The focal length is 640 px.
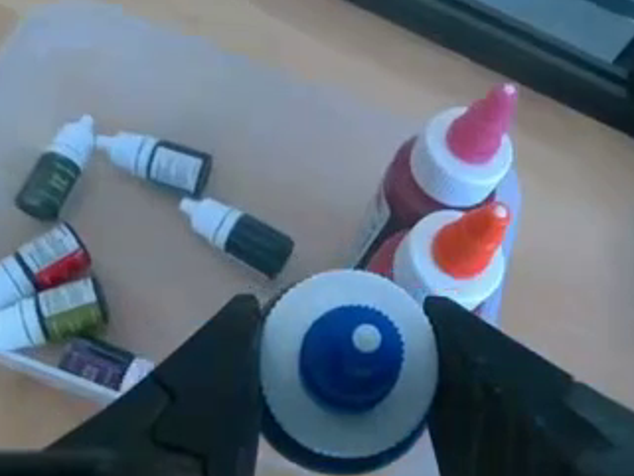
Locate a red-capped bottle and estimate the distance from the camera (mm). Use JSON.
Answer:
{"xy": [449, 174], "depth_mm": 191}

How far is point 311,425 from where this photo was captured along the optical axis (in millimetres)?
87

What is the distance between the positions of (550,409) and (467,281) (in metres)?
0.114

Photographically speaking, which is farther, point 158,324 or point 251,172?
point 251,172

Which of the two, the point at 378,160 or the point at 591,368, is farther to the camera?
the point at 378,160

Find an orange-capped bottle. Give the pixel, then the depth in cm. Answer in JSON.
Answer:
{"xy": [469, 253], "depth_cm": 17.3}

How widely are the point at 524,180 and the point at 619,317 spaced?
7.4 cm

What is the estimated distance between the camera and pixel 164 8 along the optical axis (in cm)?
31.5

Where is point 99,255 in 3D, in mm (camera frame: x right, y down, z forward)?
(-89, 7, 254)

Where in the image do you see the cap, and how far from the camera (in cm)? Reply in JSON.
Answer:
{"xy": [344, 362], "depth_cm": 8.7}

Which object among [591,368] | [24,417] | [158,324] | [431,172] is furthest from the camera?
[591,368]

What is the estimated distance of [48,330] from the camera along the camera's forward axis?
0.223m

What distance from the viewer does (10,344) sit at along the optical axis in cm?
22.2

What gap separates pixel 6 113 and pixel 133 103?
56mm

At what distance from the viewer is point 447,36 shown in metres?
0.334

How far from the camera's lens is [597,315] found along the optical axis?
0.285 meters

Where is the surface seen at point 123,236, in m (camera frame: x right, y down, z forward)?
(-0.081, -0.001, 0.259)

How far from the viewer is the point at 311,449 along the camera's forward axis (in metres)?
0.087

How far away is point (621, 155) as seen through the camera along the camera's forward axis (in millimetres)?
326

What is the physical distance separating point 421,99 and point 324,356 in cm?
25.2
